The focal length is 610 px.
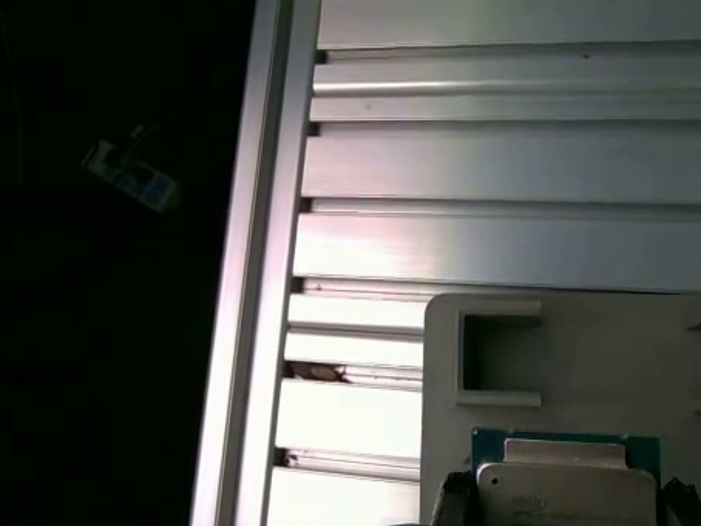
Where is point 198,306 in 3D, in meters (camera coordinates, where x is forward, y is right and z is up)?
(1.209, -0.296, -0.085)

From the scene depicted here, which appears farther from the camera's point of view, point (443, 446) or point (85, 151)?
point (85, 151)

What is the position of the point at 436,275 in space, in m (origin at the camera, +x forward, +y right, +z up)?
(0.264, 0.037, -0.005)

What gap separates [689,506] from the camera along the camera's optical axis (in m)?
0.129

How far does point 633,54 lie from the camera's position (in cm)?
26.4

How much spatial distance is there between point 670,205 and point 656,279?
32 millimetres

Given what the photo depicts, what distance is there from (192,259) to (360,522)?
1043mm

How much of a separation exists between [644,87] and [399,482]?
0.198 meters

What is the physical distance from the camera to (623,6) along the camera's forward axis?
0.884ft

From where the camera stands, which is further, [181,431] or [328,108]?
[181,431]

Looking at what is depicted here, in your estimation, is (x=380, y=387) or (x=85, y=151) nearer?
(x=380, y=387)

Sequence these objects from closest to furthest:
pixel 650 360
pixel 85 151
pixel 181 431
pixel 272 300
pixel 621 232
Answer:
pixel 650 360 → pixel 621 232 → pixel 272 300 → pixel 181 431 → pixel 85 151

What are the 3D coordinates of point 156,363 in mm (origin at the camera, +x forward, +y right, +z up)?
(1207, -376, -196)

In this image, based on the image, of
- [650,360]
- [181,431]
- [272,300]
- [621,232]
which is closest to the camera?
[650,360]

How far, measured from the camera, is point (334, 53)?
302 mm

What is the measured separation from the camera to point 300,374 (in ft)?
0.882

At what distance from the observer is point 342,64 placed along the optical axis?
0.298 metres

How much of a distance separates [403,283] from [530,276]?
0.177 feet

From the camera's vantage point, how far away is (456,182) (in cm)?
27.1

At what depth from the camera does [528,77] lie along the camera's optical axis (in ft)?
0.897

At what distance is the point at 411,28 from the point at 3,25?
58.30 inches

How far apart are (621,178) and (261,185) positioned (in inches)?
6.29

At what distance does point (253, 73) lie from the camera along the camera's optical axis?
303mm
